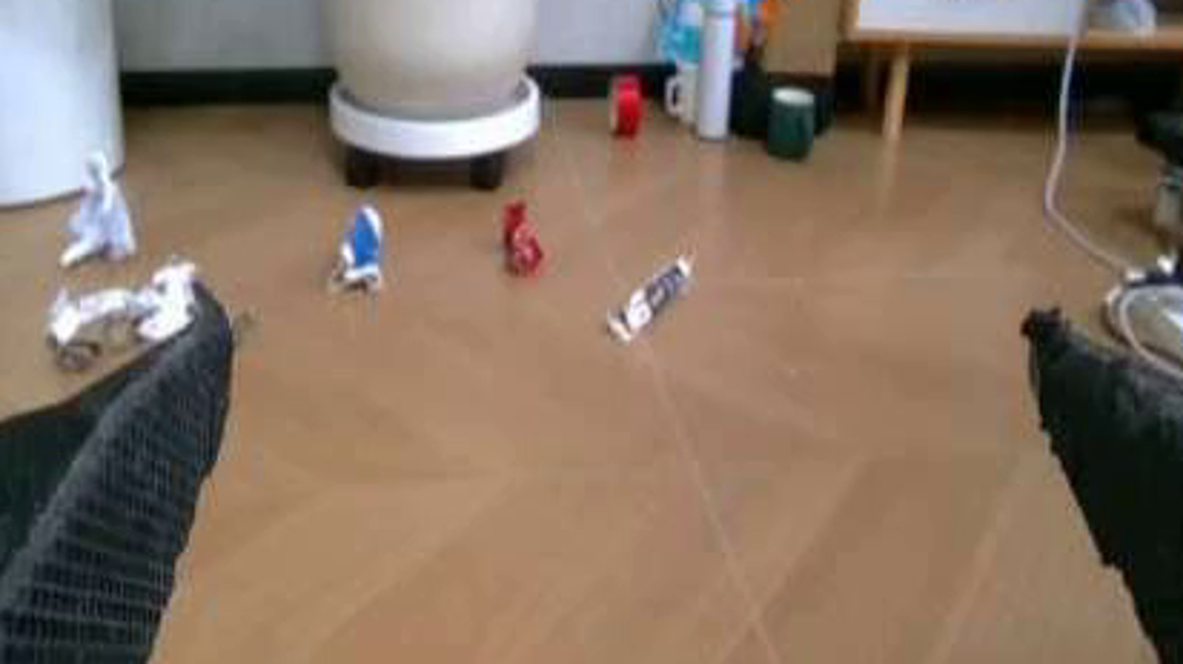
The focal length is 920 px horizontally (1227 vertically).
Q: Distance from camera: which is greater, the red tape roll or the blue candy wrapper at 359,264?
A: the red tape roll
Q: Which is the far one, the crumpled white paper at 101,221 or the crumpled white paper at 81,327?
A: the crumpled white paper at 101,221
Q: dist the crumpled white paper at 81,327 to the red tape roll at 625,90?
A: roughly 1093 mm
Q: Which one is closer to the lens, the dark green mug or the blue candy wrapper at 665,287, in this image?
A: the blue candy wrapper
